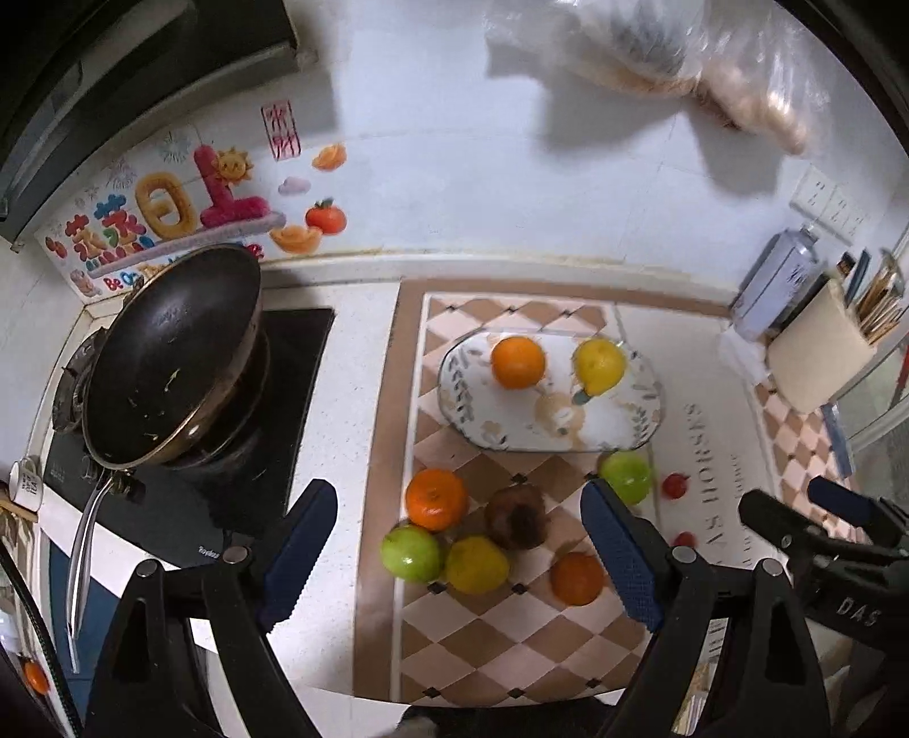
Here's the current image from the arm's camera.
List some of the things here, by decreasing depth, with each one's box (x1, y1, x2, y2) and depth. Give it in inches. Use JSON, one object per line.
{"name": "small red tomato", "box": [305, 198, 347, 235], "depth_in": 16.7}
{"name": "white patterned oval plate", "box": [438, 329, 663, 452], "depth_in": 15.5}
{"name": "orange fruit", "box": [491, 336, 546, 389], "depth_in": 14.8}
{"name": "yellow lemon", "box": [573, 338, 626, 397], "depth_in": 14.6}
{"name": "small red tomato", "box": [661, 472, 689, 500], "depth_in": 13.0}
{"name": "black gas stove", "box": [44, 308, 334, 567], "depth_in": 12.7}
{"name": "green apple", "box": [599, 451, 651, 505], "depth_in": 12.4}
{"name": "orange fruit", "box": [405, 469, 468, 532], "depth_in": 12.2}
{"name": "small red tomato", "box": [672, 531, 698, 549], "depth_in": 11.8}
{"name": "green apple", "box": [381, 525, 443, 582], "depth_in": 11.2}
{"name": "yellow lemon", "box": [445, 535, 510, 595], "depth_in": 10.9}
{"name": "orange fruit", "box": [550, 552, 605, 606], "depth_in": 10.6}

